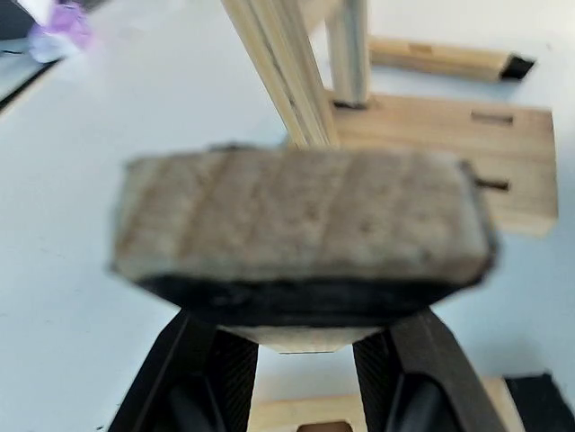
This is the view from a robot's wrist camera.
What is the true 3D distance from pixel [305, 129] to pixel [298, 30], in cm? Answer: 7cm.
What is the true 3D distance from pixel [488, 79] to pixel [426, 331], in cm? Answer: 39cm.
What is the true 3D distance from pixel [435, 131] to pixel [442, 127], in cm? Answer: 1cm.
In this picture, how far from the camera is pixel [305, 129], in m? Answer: 0.22m.
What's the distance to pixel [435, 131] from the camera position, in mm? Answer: 261mm.
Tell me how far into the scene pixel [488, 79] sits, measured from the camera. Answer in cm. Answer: 32cm.
